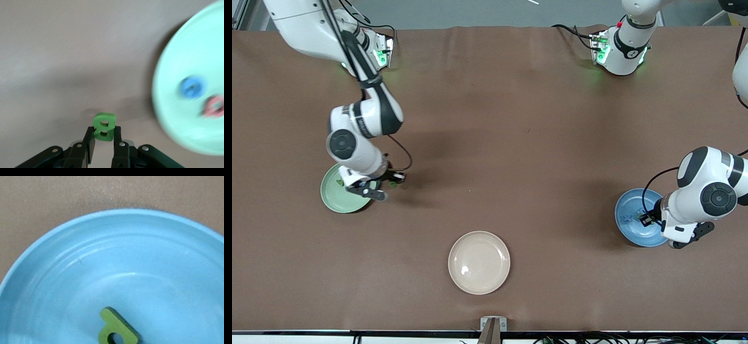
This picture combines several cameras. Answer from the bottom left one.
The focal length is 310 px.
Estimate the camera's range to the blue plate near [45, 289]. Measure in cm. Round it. 22 cm
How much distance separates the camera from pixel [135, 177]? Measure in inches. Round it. 8 in
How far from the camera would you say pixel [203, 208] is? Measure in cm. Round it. 20 cm
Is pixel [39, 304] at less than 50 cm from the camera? yes
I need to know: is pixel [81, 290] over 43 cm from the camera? no
